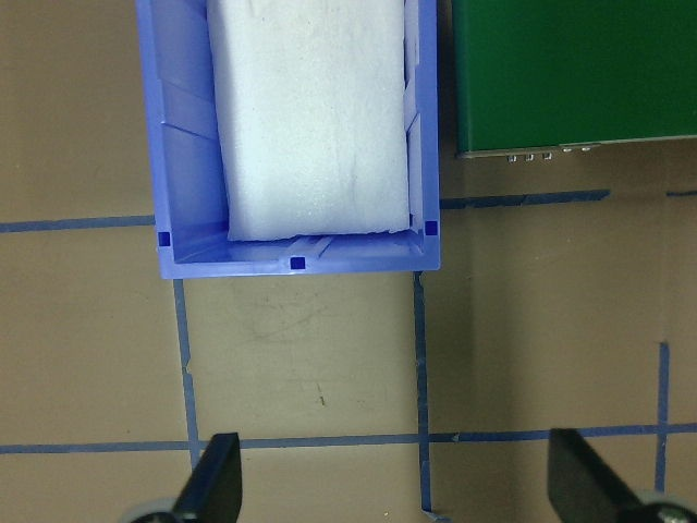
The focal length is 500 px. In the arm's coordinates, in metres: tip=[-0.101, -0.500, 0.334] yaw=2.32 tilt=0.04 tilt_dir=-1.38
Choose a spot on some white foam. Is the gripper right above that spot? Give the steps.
White foam: pixel (310, 70)
Going straight down, the gripper lands at: (378, 289)
Gap right in the picture: about -0.055 m
Gap up in the picture: about 0.200 m
Picture right, in the arm's axes = (cos(yaw), sin(yaw)) = (cos(2.32), sin(2.32)) = (-0.681, 0.732)
Picture up, in the arm's axes = (-sin(yaw), cos(yaw)) = (-0.732, -0.681)
Move = gap right * picture right + gap up * picture up = -0.055 * (-0.681, 0.732) + 0.200 * (-0.732, -0.681) = (-0.109, -0.176) m
New position = tip + move = (-0.101, -0.500) + (-0.109, -0.176) = (-0.210, -0.676) m
Distance to move = sqrt((-0.109)^2 + (-0.176)^2) = 0.207 m
Lined up (within 0.02 m)? 0.207 >= 0.02, so no
